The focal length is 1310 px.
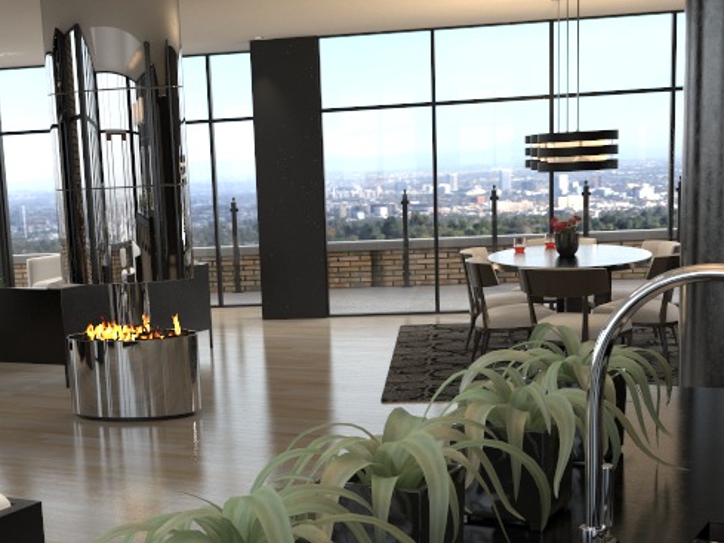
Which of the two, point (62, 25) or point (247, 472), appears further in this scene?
point (62, 25)

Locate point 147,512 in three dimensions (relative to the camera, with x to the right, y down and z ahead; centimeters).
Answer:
(-101, 114, 605)

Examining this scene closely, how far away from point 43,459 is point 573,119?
24.0 ft

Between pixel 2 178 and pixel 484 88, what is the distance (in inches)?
216

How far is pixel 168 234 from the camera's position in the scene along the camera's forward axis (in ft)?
26.8

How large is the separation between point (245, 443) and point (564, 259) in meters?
3.36

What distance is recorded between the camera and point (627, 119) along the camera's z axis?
12943 mm

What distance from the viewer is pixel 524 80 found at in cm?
1299

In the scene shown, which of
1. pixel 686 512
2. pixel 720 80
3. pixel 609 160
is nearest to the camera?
pixel 686 512

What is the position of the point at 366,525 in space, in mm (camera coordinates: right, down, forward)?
(7, 322, 1645)

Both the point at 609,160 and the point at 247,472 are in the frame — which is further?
the point at 609,160

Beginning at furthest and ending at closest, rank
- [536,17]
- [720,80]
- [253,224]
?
1. [253,224]
2. [536,17]
3. [720,80]

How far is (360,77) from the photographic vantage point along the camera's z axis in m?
13.1

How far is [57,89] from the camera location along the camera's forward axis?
26.8ft

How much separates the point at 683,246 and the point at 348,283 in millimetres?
9296

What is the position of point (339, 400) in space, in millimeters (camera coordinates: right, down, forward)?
(-147, 862, 8768)

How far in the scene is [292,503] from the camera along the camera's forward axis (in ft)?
4.62

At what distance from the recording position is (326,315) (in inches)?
521

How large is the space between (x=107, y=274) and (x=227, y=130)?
6.46m

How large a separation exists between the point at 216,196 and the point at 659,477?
12507 mm

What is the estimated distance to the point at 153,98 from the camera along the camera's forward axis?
8090mm

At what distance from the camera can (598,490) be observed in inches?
61.7

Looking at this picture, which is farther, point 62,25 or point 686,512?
point 62,25
